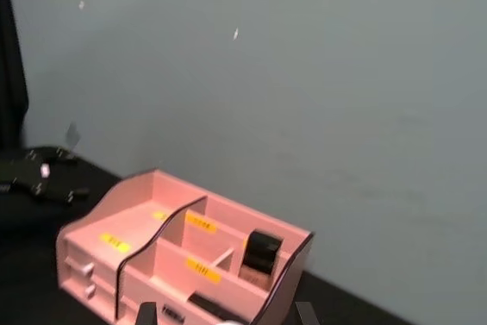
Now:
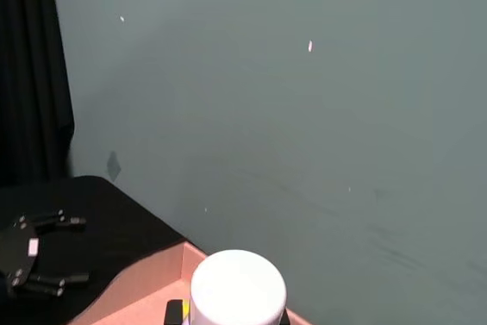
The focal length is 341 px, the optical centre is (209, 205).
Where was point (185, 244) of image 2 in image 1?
[155, 172]
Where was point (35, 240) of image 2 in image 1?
[46, 166]
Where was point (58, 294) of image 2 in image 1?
[68, 201]
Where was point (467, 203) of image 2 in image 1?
[333, 133]
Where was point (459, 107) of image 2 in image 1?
[325, 73]
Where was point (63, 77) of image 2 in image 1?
[16, 54]
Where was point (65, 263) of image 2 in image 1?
[48, 205]
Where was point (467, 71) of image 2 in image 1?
[327, 52]
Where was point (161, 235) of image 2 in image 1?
hidden
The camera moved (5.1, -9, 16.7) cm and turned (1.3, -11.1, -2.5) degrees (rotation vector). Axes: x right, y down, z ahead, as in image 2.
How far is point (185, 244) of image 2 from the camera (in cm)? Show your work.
In image 1: (155, 172)
Lens distortion: small
Corrected for the turn = (155, 172) rotated by (-1.3, 11.1, 2.5) degrees = (223, 179)
Shift in y = 179 - 244 = -65 px
Pixels from centre = 179 - 205 = -26 px
Depth = (focal length · move down - pixels from centre · move ahead) / shift = (341 · (-9) - (-26) · 16.7) / (-65) = (-3069 - (-434.2)) / (-65) = -2634.8 / (-65) = 40.5 cm
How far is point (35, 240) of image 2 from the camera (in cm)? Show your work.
In image 1: (46, 166)
Lens distortion: small
Corrected for the turn = (46, 166) rotated by (-1.3, 11.1, 2.5) degrees = (123, 171)
Shift in x = 123 - 35 = 88 px
Pixels from centre = 123 - 209 = -86 px
Depth = (focal length · move right - pixels from centre · move ahead) / shift = (341 · 5.1 - (-86) · 16.7) / 88 = (1739.1 - (-1436.2)) / 88 = 3175.3 / 88 = 36.1 cm
